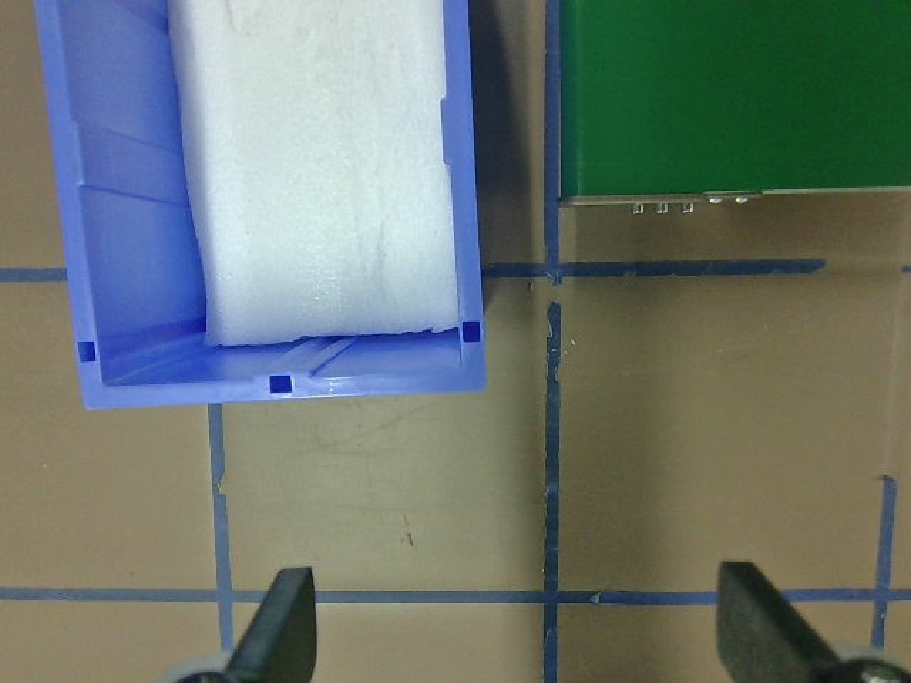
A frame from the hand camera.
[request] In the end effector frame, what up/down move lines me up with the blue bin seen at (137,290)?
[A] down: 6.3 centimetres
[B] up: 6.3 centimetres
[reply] B
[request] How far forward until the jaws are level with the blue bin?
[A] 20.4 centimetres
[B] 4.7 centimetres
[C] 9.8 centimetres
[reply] A
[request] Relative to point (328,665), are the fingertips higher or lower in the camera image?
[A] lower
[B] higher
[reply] B
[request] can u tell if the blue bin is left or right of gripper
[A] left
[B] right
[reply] A
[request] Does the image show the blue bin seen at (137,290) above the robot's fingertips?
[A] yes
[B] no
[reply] A
